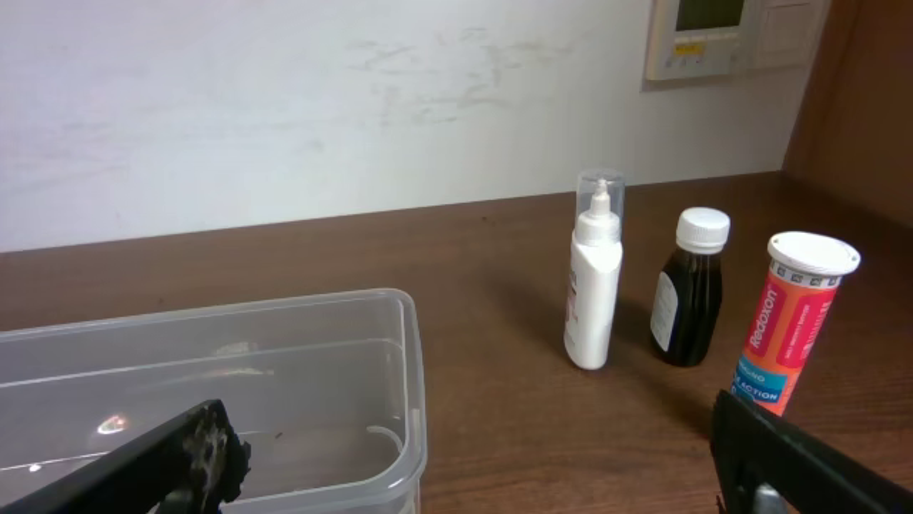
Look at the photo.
**lateral offset of the white cap at <702, 233> from the gripper fingers?**
Right: 15.8 cm

**left/right distance from the fingertips to the white label at <666, 299>**
Right: 14.9 cm

**how far do I still have to push forward to be even with the white label at <666, 299>**
21.2 cm

